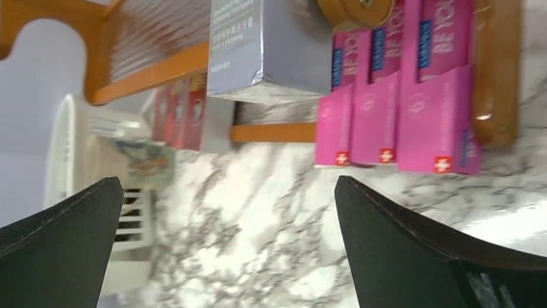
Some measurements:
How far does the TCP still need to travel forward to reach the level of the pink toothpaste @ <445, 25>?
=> Roughly 121 mm ahead of the tips.
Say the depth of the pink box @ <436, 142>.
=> 223 mm.
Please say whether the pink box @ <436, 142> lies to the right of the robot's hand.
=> Yes
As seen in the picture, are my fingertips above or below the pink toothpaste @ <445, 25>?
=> The fingertips appear below the pink toothpaste @ <445, 25> in the picture.
